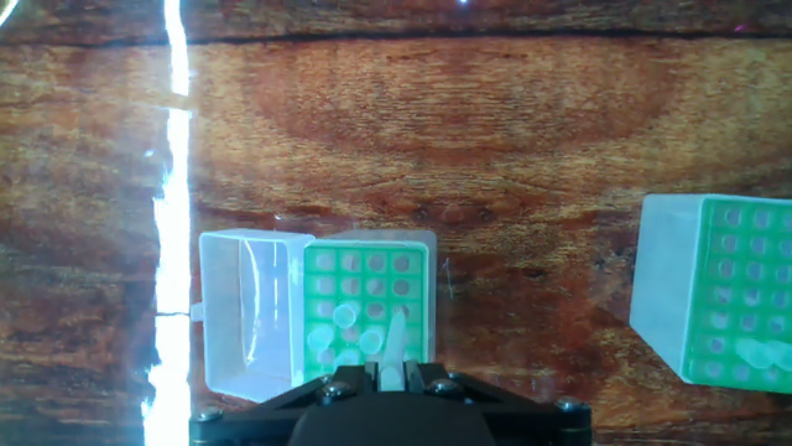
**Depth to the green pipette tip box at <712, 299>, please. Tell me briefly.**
Around 0.364 m.

